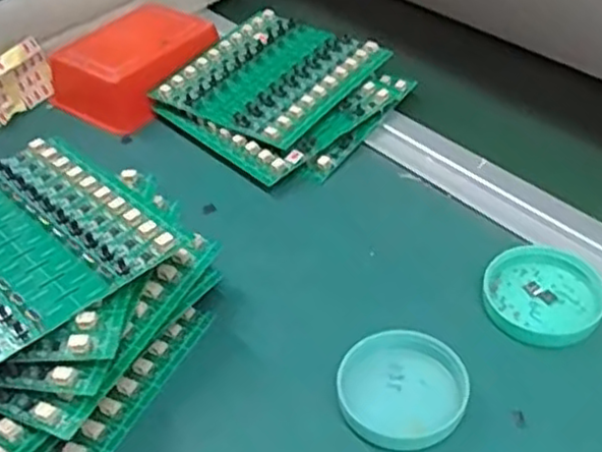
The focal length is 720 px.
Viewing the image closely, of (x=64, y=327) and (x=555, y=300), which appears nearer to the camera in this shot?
(x=64, y=327)

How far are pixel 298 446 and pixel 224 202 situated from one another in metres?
0.20

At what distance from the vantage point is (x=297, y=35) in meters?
0.61

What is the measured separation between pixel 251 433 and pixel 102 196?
0.495ft

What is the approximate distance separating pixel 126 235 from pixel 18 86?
10.73 inches

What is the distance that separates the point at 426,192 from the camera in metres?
0.49

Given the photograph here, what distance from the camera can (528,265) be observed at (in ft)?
1.37

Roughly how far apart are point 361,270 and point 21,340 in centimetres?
19.6

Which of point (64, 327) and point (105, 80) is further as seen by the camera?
point (105, 80)

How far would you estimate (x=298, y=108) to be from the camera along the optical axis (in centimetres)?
52.0

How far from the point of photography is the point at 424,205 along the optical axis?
18.96 inches

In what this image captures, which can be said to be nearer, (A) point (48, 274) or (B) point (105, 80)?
(A) point (48, 274)

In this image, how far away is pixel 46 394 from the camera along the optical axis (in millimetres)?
331

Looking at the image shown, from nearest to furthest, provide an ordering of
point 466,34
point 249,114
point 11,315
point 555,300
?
point 11,315 < point 555,300 < point 249,114 < point 466,34

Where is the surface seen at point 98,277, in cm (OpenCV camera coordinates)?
(-9.7, 2.5, 34.9)

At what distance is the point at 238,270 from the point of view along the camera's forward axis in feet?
1.44

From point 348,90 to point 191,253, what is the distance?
204 millimetres

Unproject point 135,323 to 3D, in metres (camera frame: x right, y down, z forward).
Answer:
(-0.084, 0.050, 0.368)

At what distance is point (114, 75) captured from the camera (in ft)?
1.77

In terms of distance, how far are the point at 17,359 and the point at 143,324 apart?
0.06 m

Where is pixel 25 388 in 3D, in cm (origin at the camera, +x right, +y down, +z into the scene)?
(-12.6, 7.4, 33.2)

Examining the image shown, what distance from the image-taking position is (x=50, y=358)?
33.2 cm

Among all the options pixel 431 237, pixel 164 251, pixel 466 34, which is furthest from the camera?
pixel 466 34
